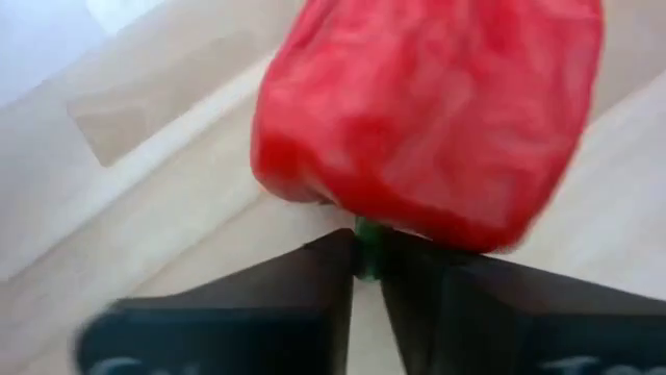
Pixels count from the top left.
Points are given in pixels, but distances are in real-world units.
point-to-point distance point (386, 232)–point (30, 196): 5 inches.
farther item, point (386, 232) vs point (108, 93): Point (108, 93).
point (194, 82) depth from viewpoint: 5 inches.
